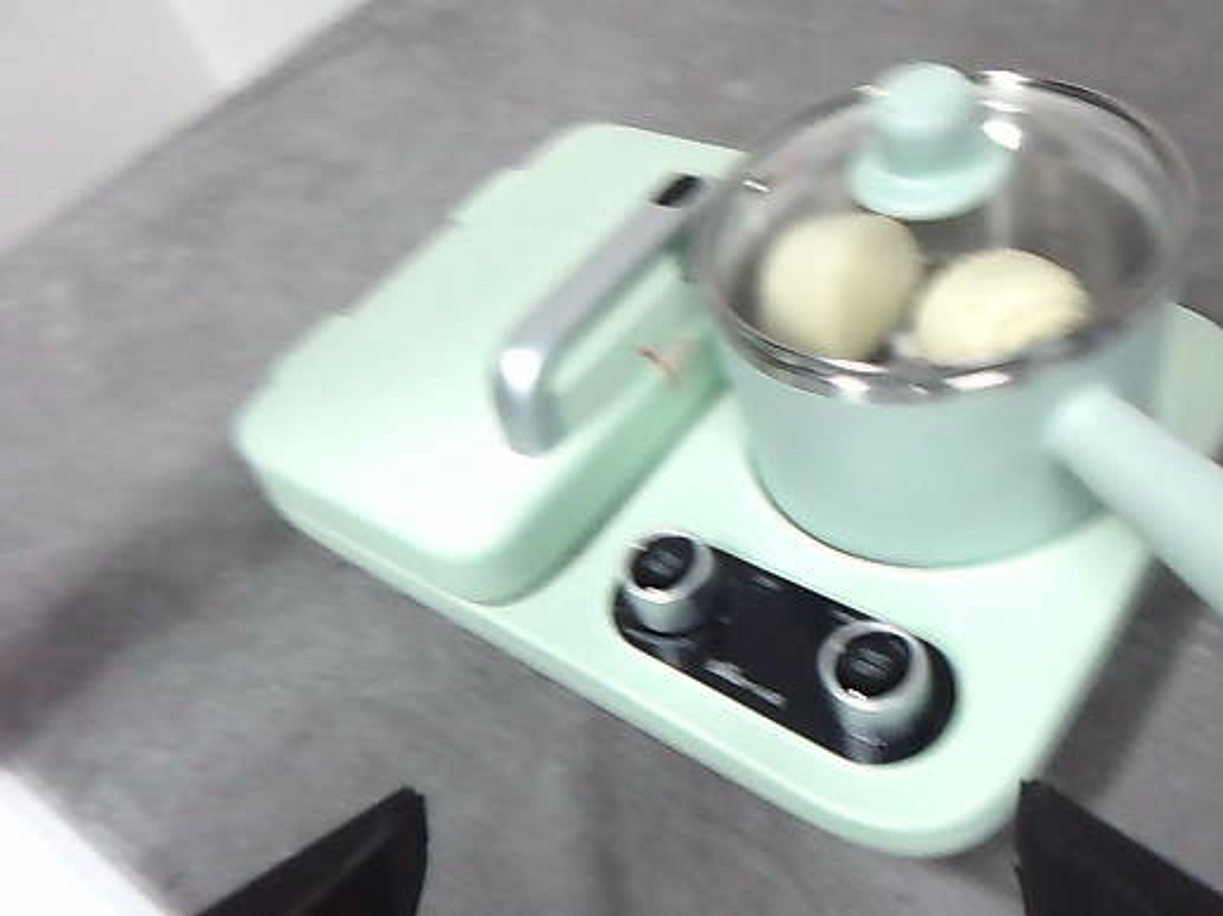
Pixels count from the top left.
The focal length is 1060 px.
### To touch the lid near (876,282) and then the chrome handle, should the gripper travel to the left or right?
left

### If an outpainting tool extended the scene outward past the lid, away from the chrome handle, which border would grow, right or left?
right

